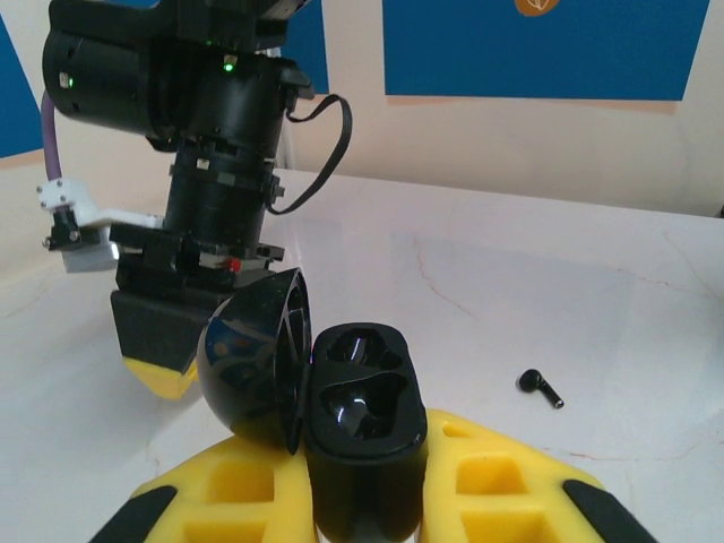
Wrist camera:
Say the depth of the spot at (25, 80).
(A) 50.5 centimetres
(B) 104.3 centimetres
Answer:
(A)
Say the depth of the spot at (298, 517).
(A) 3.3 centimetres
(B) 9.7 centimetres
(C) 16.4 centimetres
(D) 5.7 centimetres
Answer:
(D)
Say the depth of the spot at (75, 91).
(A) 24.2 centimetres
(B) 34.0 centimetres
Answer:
(A)
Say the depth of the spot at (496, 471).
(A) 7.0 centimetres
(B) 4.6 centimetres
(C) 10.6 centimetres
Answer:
(A)
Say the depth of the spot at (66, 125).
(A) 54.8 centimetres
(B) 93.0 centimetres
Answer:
(A)
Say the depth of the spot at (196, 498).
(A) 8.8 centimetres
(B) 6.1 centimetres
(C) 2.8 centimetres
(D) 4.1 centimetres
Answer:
(B)
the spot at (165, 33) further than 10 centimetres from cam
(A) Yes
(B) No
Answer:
(A)
